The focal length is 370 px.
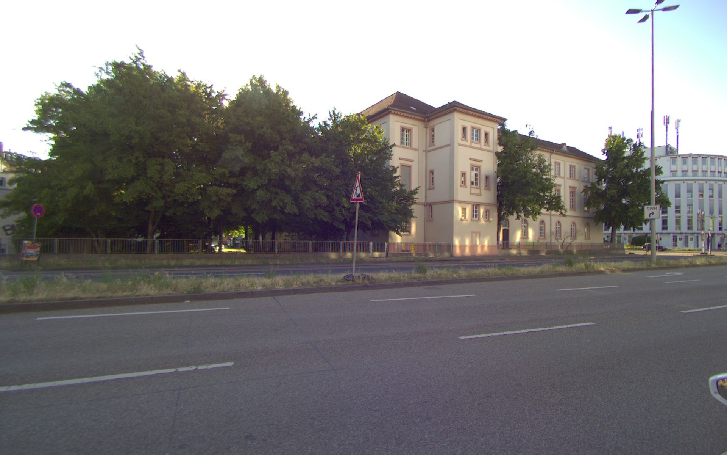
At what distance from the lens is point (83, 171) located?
19.8 metres

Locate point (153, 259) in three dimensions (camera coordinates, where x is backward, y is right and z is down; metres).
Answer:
(-19.63, -11.18, 1.50)

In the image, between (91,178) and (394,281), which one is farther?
(91,178)

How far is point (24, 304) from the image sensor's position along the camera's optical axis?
667cm

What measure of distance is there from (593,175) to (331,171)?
142 feet

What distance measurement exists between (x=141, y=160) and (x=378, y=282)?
18730 millimetres

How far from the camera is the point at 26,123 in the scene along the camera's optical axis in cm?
2119

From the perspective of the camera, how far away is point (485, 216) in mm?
35608

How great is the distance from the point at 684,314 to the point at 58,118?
28.2 meters

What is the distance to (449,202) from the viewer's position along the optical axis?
33.3 metres

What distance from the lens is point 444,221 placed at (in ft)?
111

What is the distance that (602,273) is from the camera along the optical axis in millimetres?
15095

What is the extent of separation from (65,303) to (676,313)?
38.6 feet

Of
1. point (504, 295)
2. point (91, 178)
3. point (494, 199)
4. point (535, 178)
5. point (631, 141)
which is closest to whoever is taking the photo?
point (504, 295)

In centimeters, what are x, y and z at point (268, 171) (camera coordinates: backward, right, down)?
(-2123, -557, -318)

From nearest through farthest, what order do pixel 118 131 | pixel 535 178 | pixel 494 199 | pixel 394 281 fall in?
1. pixel 394 281
2. pixel 118 131
3. pixel 535 178
4. pixel 494 199

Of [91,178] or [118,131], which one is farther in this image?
[91,178]

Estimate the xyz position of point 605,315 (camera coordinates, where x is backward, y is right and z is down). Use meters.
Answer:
(-7.07, 4.53, 1.56)

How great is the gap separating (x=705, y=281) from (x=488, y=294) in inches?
368

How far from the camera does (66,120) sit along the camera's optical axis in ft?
69.2

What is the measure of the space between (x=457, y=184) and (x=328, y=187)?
1369cm

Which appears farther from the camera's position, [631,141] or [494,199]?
[631,141]

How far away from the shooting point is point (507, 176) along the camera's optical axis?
109 feet
